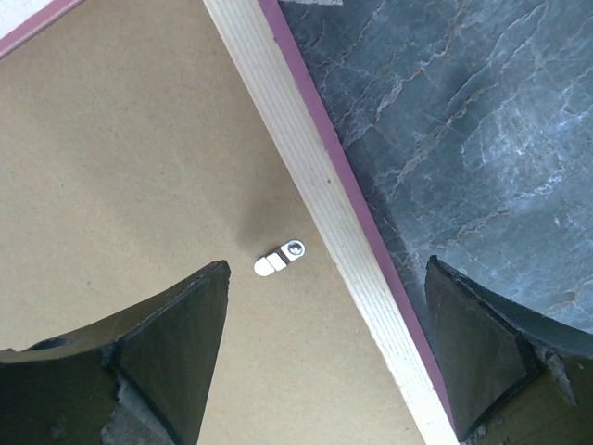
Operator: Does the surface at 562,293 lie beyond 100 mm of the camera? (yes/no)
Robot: Yes
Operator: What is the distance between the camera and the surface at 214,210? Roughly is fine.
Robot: Approx. 166 mm
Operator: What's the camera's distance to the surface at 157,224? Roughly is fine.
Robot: Approx. 175 mm
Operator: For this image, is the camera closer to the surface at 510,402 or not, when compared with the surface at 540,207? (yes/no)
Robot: Yes
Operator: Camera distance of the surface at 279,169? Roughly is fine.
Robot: Approx. 153 mm
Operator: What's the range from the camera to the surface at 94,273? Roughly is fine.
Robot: Approx. 195 mm
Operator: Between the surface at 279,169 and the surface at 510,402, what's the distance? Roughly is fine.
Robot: Approx. 107 mm
